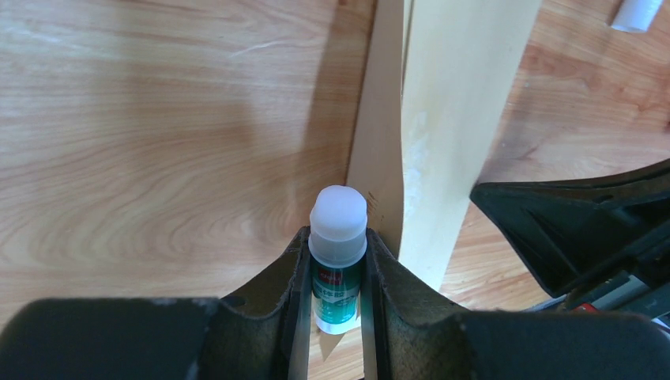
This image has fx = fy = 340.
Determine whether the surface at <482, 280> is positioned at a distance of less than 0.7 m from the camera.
Yep.
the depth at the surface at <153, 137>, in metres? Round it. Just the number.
0.12
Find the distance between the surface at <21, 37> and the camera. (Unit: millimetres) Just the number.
96
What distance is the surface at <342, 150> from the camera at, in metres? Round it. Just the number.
0.17
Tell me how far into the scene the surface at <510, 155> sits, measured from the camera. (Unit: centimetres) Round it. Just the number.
24
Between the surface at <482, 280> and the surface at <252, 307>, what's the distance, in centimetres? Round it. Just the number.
30
